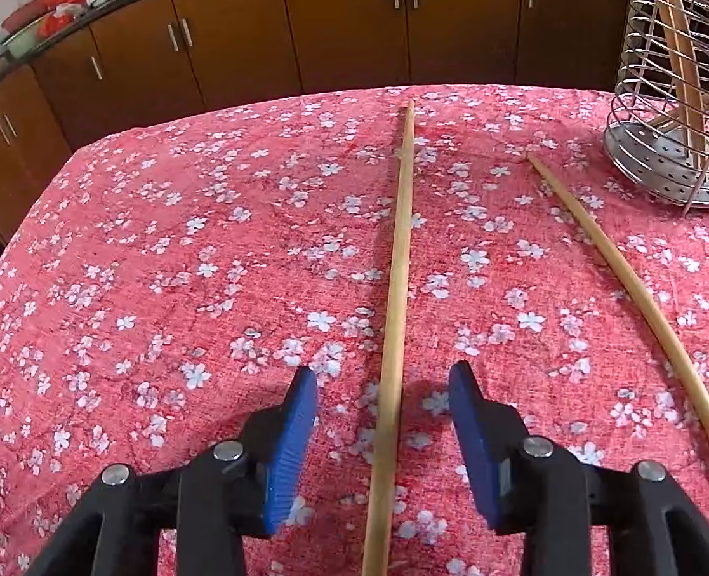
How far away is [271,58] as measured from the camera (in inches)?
44.29

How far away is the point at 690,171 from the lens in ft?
0.543

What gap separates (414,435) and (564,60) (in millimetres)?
1441

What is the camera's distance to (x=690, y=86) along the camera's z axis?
11.7 cm

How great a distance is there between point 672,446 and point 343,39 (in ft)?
4.282

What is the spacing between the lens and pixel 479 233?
166 millimetres

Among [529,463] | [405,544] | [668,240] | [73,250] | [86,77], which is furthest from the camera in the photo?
[86,77]

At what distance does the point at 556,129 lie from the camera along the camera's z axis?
0.693ft

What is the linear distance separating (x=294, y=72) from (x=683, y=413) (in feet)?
4.463

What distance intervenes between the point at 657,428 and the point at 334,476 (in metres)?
0.112

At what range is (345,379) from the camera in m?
0.132

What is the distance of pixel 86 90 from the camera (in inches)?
44.82

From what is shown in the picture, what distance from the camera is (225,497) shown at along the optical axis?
64 mm

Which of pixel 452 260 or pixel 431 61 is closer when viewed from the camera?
pixel 452 260

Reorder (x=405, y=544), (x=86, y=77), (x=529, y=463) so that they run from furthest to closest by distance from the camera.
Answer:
1. (x=86, y=77)
2. (x=405, y=544)
3. (x=529, y=463)

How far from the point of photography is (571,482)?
0.198ft

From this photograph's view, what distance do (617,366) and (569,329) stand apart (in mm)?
24

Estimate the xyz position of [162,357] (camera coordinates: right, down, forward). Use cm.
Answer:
(-7.9, 2.9, 14.7)

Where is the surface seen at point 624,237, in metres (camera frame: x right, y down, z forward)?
(0.128, -0.024, 0.153)

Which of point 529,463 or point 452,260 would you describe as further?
point 452,260

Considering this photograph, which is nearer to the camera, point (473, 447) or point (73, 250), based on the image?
point (473, 447)

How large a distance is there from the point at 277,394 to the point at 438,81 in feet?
4.352

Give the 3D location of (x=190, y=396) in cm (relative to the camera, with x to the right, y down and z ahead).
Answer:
(-6.2, 4.1, 13.5)
